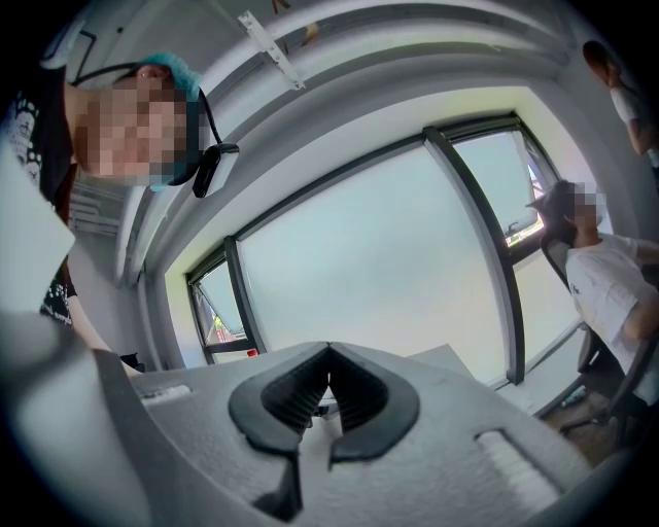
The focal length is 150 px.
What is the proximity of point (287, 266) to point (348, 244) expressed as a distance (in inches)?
17.61

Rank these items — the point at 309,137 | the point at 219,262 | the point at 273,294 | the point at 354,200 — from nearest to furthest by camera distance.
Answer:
the point at 309,137 < the point at 354,200 < the point at 273,294 < the point at 219,262

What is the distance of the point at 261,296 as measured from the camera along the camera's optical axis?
1.127 meters

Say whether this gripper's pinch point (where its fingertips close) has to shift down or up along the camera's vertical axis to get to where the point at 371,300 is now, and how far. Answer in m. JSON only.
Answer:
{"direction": "down", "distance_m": 0.168}

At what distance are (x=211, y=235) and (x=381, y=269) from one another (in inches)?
48.66

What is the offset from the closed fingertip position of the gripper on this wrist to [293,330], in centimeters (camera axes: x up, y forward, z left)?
(-43.1, 92.2, 25.4)

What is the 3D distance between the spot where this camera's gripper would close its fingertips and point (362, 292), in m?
0.825

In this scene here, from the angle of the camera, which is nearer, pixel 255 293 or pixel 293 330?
pixel 293 330

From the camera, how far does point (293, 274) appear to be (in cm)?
104.2

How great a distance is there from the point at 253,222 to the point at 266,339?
0.900 metres

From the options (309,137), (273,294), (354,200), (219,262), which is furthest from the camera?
(219,262)

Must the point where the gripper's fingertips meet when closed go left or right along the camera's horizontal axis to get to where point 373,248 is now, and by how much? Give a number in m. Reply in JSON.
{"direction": "right", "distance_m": 0.255}

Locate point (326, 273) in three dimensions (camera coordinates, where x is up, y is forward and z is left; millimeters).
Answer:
(-68, 971, 25)

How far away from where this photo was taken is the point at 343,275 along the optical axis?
3.081ft

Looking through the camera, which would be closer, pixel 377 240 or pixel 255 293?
pixel 377 240

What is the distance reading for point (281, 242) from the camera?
1.086 m

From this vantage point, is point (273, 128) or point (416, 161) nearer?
point (273, 128)

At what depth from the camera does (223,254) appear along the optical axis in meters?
1.159

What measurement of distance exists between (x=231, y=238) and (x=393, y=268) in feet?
4.053

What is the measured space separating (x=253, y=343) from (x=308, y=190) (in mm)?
1151

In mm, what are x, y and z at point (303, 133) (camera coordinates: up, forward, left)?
(662, 655, 142)

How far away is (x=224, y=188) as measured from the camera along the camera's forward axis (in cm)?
81.0

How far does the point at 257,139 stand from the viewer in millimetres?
694

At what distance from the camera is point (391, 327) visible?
0.839 metres

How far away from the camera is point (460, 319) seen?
713 millimetres

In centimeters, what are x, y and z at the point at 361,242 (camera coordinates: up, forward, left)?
(12.0, 91.5, -18.5)

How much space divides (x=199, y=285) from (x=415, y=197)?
7.061ft
